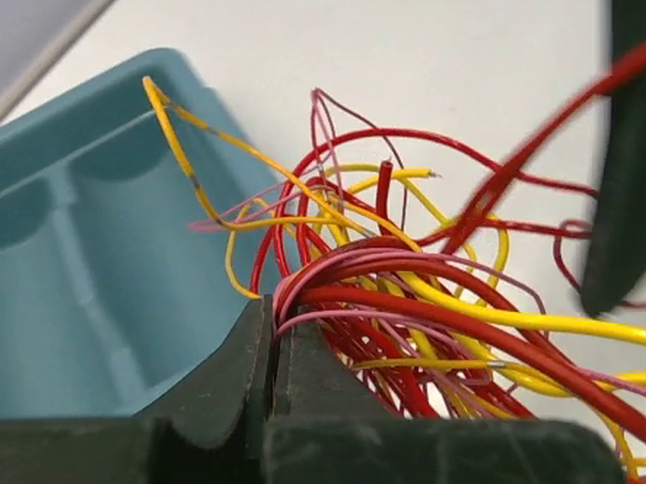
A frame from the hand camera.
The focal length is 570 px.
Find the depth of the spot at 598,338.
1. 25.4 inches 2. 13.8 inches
2.
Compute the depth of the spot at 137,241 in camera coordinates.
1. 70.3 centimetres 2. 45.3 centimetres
2.
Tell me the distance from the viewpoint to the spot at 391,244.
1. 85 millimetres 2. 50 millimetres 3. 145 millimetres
3.
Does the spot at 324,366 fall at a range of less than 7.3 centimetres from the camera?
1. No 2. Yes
1.
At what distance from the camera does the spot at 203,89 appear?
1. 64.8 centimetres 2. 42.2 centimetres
2.
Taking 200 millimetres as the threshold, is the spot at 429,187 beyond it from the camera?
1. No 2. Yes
2.
